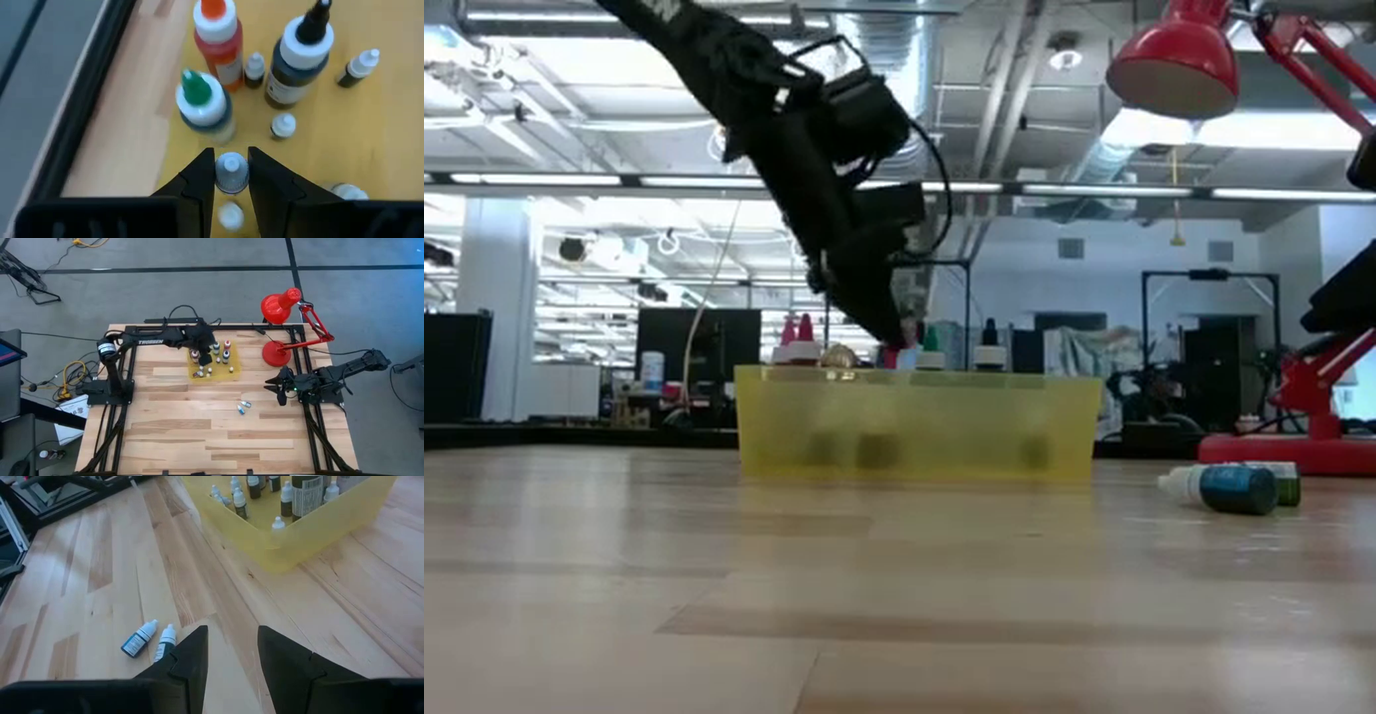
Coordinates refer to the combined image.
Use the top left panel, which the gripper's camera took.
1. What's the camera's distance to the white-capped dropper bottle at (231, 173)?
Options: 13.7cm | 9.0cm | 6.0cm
9.0cm
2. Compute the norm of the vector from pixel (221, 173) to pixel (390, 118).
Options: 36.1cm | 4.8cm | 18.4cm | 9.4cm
18.4cm
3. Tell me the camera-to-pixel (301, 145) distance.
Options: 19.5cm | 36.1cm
19.5cm
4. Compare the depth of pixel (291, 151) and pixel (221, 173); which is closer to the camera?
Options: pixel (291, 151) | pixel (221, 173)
pixel (221, 173)
